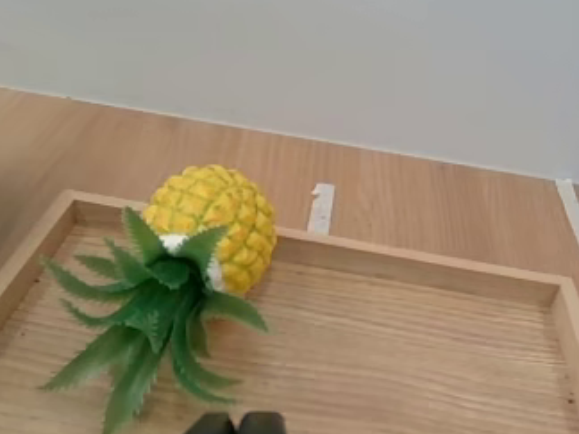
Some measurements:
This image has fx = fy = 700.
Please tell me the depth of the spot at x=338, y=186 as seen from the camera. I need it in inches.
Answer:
17.2in
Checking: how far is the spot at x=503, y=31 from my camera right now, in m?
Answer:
0.431m
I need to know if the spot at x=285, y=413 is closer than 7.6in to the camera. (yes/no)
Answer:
No
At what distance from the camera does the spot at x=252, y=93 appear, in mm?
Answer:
477mm
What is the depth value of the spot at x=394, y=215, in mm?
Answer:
418mm
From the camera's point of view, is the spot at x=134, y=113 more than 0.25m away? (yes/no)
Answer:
Yes
